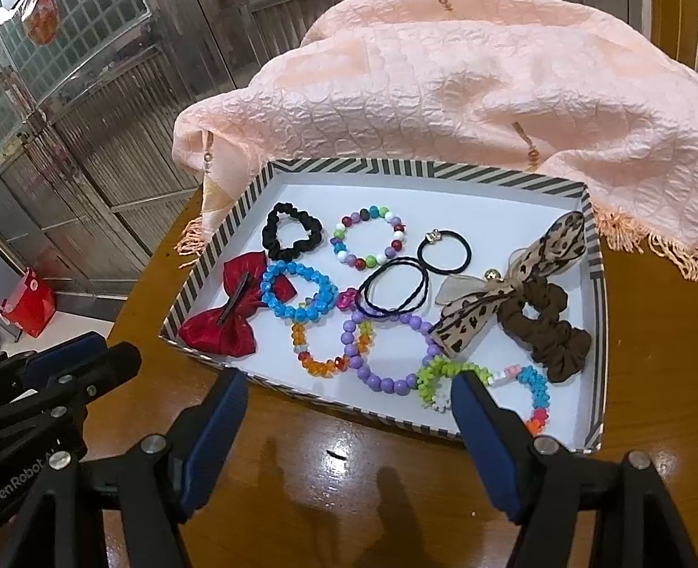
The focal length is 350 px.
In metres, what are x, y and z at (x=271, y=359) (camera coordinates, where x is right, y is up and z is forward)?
(-0.060, -0.059, 0.263)

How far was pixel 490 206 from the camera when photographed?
29.8cm

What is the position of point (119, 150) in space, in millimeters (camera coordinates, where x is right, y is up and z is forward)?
(-681, 395, 813)

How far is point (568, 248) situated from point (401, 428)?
0.172 meters

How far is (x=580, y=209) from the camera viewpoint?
0.258 metres

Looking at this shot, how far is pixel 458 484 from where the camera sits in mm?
181

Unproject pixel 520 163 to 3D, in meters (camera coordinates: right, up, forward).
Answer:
(0.177, 0.124, 0.312)

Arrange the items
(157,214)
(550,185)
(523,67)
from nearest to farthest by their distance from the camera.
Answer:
(550,185)
(523,67)
(157,214)

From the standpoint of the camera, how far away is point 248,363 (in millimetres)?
265

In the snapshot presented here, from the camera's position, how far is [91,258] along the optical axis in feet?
4.557

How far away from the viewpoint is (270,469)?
0.213 m

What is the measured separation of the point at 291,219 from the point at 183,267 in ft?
0.453

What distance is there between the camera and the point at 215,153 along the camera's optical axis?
0.341 metres

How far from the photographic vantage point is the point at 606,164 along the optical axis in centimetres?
24.7

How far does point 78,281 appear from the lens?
1.646m

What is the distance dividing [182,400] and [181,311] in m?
0.078

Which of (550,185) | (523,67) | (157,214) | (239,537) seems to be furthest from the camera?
(157,214)

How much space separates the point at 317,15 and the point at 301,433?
0.630m

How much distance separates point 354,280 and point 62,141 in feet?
3.848

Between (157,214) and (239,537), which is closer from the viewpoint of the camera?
(239,537)

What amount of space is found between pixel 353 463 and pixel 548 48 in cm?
43.5

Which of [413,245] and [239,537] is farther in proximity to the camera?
[413,245]

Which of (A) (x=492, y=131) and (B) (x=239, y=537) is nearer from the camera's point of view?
(B) (x=239, y=537)
